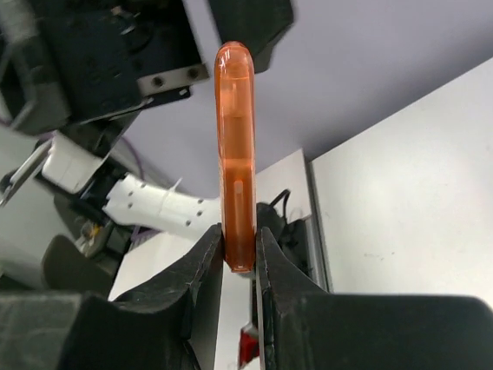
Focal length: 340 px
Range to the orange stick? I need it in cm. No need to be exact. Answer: Around 12 centimetres.
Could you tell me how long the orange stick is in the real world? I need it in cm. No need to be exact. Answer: I'd put the orange stick at 8 centimetres.
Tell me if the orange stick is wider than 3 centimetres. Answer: No.
